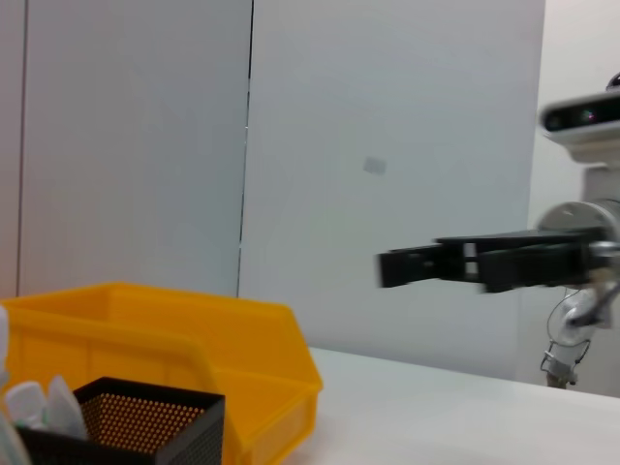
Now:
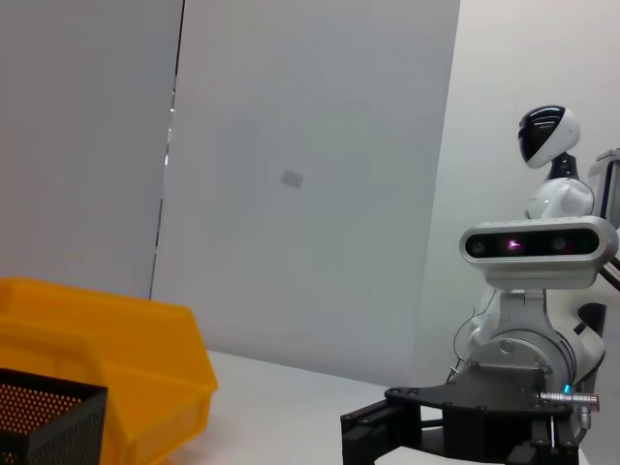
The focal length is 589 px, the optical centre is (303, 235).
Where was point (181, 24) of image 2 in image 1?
[250, 16]
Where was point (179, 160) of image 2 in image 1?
[257, 155]
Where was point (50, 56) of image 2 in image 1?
[129, 60]
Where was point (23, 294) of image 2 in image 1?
[122, 299]
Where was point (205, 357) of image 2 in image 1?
[308, 355]
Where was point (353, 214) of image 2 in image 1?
[441, 197]
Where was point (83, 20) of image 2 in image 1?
[157, 21]
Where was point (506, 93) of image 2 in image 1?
[585, 57]
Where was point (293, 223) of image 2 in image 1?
[377, 211]
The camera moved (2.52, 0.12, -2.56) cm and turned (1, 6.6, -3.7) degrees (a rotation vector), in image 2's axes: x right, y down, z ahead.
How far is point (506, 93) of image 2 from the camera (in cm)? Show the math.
Match in image 1: (585, 57)
Lens distortion: small
With the camera's turn undone = (585, 57) rotated by (-1, -6.6, 3.7) degrees = (514, 92)
Shift in x = 514 - 506 = 8 px, too small to triangulate
Estimated depth ≈ 250.3 cm
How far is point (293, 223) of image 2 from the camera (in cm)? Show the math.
Match in image 1: (377, 211)
Lens distortion: small
With the camera's turn undone = (377, 211) rotated by (-1, -6.6, 3.7) degrees = (310, 224)
Shift in x = 310 - 293 = 17 px
Pixels from centre = 310 - 303 = 7 px
Depth = (focal length · move right - pixels from centre · move ahead) / shift = (589 · 2.52 - 7 · (-2.56)) / 17 = (1484.28 - (-17.92)) / 17 = 1502.2 / 17 = 88.4 cm
